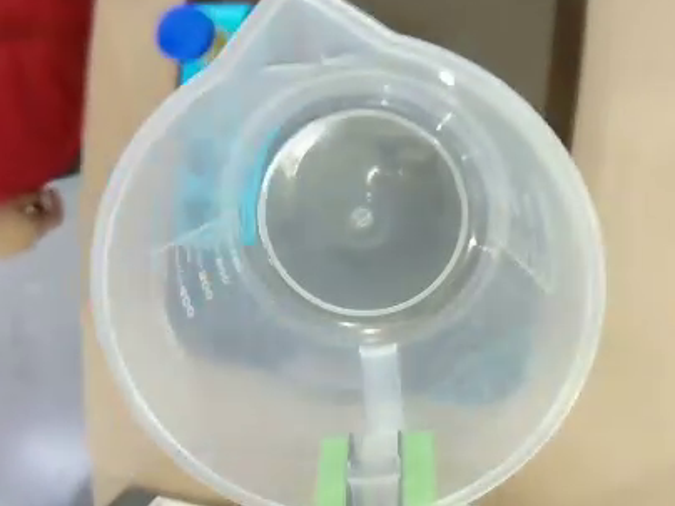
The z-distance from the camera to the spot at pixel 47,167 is 595 millimetres.
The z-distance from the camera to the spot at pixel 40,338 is 1571 millimetres.
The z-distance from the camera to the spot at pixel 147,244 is 120 millimetres.
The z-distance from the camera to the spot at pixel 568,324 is 108 millimetres.
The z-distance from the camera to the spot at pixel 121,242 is 106 millimetres.
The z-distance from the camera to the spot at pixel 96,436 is 536 millimetres.
